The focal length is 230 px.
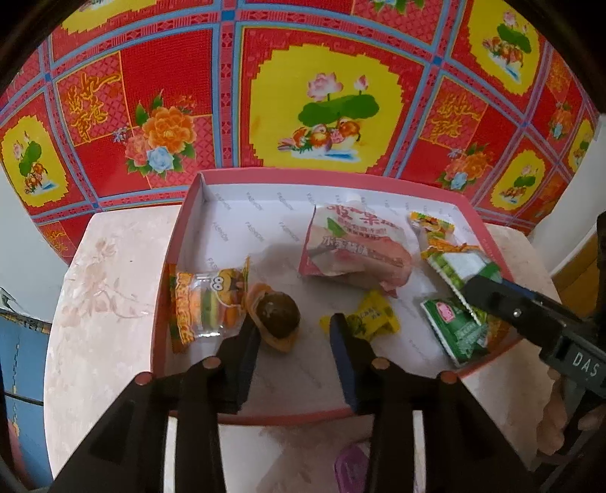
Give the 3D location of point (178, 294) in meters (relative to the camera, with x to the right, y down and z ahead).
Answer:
(-0.063, 0.020, 0.114)

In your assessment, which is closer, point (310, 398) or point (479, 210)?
point (310, 398)

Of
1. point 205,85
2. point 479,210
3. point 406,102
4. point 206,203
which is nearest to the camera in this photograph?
point 205,85

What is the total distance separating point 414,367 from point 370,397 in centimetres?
9.0

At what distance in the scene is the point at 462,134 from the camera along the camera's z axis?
0.152m

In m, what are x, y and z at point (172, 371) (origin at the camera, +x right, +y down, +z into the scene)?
(-0.063, 0.059, 0.099)

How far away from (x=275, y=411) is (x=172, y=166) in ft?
0.621

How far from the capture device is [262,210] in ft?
0.623

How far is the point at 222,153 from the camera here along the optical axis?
16.1 centimetres

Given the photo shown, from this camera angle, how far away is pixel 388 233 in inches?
5.92

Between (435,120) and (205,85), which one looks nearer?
(205,85)

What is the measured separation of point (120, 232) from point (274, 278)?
14.3cm

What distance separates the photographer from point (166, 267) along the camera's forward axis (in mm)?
116

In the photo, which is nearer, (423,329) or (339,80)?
(339,80)

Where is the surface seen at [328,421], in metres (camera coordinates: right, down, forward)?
(0.020, 0.092, 0.106)

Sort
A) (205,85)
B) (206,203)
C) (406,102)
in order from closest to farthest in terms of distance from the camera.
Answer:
1. (205,85)
2. (406,102)
3. (206,203)

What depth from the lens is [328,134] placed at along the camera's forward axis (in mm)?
158

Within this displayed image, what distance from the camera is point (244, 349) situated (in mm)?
84

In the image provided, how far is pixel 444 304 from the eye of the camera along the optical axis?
0.130 metres

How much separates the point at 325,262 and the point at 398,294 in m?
0.070

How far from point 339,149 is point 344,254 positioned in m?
0.095

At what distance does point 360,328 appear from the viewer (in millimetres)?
124

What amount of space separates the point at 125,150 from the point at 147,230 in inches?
2.80
